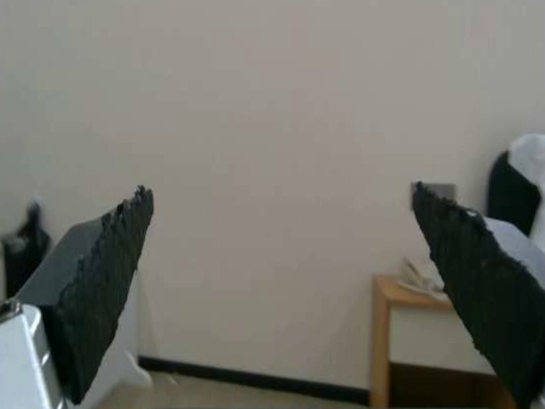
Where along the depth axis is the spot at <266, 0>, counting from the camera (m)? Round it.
1.4
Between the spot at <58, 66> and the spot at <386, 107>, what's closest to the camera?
spot at <386, 107>
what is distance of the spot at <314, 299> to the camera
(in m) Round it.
1.4
